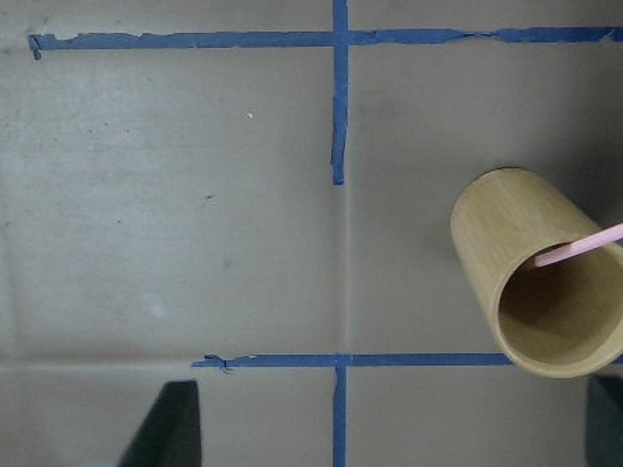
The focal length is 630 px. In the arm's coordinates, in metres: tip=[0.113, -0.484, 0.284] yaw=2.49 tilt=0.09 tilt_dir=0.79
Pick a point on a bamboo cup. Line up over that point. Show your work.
Bamboo cup: at (563, 319)
Where the gripper would land: (365, 170)
Error right in the picture: about 0.117 m
Error up in the picture: about -0.078 m
Picture right, in the arm's axes = (cos(yaw), sin(yaw)) = (cos(2.49), sin(2.49)) = (-0.795, 0.606)
Picture up, in the arm's axes = (-sin(yaw), cos(yaw)) = (-0.606, -0.795)
Move = error right * picture right + error up * picture up = 0.117 * (-0.795, 0.606) + (-0.078) * (-0.606, -0.795) = (-0.046, 0.133) m
Goal = tip + move = (0.113, -0.484) + (-0.046, 0.133) = (0.067, -0.351) m
Distance to move = sqrt((-0.046)^2 + 0.133^2) = 0.141 m
Lined up to begin with (within 0.02 m)? 0.141 >= 0.02, so no
